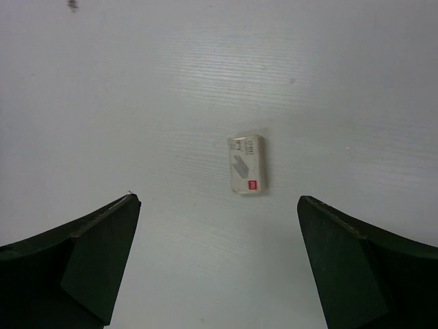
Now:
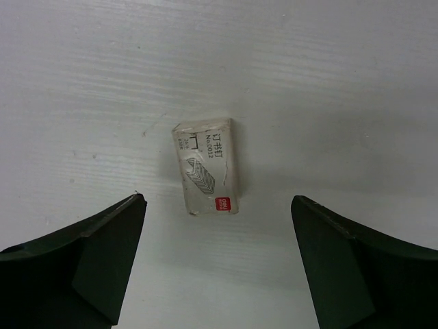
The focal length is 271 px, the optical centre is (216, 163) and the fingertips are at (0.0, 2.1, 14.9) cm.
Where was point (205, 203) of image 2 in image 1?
[242, 184]
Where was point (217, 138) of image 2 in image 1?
[250, 143]
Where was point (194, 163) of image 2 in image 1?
[237, 158]
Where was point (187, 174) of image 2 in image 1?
[233, 165]
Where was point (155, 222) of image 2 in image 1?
[213, 197]
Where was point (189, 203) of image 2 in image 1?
[232, 184]
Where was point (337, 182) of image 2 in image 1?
[333, 184]
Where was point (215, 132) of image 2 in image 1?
[249, 140]
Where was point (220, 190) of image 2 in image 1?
[251, 176]
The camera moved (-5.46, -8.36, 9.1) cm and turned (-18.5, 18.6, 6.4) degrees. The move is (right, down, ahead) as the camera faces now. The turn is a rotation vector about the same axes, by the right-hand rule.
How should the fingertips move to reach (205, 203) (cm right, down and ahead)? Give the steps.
In image 1: (242, 184)
Lens distortion: small
Corrected for the turn = (242, 184) rotated by (18.5, -18.6, -6.4) degrees = (149, 96)
Disparity in y = 96 - 203 = -107 px
Pixels from centre = 96 - 163 = -67 px
Depth = (focal length · move down - pixels from centre · move ahead) / disparity = (271 · (-8.36) - (-67) · 9.1) / (-107) = (-2265.56 - (-609.7)) / (-107) = -1655.86 / (-107) = 15.5 cm
Right of the camera = (x - centre x) · depth / focal length = (205 - 216) · 15.5 / 271 = -0.6 cm
Down from the camera = (y - centre y) · depth / focal length = (203 - 163) · 15.5 / 271 = 2.3 cm
Offset = (right, down, depth) - fingertips = (-0.6, 2.3, 15.5) - (0.0, 2.1, 14.9) = (-0.6, 0.2, 0.6) cm
Between the fingers? yes
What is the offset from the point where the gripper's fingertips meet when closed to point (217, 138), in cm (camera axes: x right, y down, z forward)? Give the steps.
In image 1: (250, 143)
Lens distortion: small
Corrected for the turn = (250, 143) rotated by (18.5, -18.6, -6.4) degrees = (152, 49)
Disparity in y = 49 - 138 = -89 px
Pixels from centre = 49 - 163 = -114 px
Depth = (focal length · move down - pixels from centre · move ahead) / disparity = (271 · (-8.36) - (-114) · 9.1) / (-89) = (-2265.56 - (-1037.4)) / (-89) = -1228.16 / (-89) = 13.8 cm
Right of the camera = (x - centre x) · depth / focal length = (217 - 216) · 13.8 / 271 = 0.1 cm
Down from the camera = (y - centre y) · depth / focal length = (138 - 163) · 13.8 / 271 = -1.3 cm
Offset = (right, down, depth) - fingertips = (0.1, -1.3, 13.8) - (0.0, 2.1, 14.9) = (0.1, -3.4, -1.1) cm
Between the fingers? no
